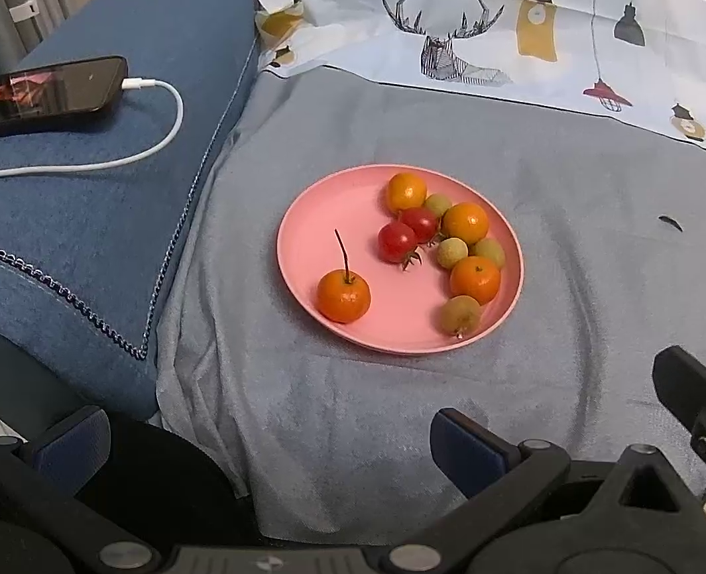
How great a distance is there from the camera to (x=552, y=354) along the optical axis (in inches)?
14.17

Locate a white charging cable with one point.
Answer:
[160, 146]

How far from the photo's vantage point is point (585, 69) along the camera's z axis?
628 millimetres

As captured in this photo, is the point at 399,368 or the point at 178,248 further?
the point at 178,248

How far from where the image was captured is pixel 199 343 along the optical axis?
333 mm

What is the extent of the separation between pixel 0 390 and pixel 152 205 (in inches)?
6.66

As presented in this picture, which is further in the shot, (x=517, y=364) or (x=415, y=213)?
(x=415, y=213)

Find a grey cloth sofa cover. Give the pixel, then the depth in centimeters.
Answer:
[585,313], 38.0 centimeters

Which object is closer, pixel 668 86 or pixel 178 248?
pixel 178 248

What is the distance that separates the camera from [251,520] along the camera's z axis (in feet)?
0.970

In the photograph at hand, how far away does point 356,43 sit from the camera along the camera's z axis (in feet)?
2.086

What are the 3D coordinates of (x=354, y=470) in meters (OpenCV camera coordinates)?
(0.003, 0.118, 0.306)

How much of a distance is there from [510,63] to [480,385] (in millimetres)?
496

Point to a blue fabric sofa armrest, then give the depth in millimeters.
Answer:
(75, 220), 249 millimeters

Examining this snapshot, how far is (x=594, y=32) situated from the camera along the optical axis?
0.633m

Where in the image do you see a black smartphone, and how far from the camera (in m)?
(25,101), 0.266 m

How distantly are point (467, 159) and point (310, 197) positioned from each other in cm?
18.8

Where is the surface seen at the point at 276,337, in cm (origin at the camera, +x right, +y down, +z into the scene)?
(-5.5, 3.6, 35.3)

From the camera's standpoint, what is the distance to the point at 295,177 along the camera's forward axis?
45.1cm

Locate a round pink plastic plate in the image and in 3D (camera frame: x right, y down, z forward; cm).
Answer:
[327,233], at (-2.1, -4.5, 41.3)

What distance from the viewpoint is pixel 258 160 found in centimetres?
45.3

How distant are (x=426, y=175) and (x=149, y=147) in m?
0.250
